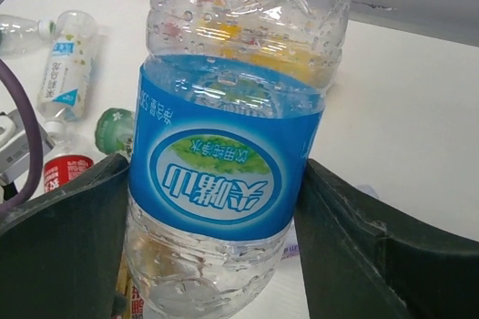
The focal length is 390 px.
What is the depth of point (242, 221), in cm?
11.2
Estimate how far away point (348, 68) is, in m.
0.573
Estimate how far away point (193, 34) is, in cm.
11.1
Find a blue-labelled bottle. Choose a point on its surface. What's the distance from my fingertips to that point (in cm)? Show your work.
Where the fingertips would meet: at (210, 163), depth ≈ 14.9 cm
Blue-labelled bottle: at (208, 146), depth ≈ 10.3 cm
Ahead = object depth − fingertip depth = 10.3 − 14.9 = -4.6 cm
Right of the fingertips ≈ 0.0 cm
Down from the fingertips ≈ -1.0 cm
Straight-line distance = √(ahead² + right² + down²) = √((-4.6)² + 0.0² + (-1.0)²) = 4.7 cm
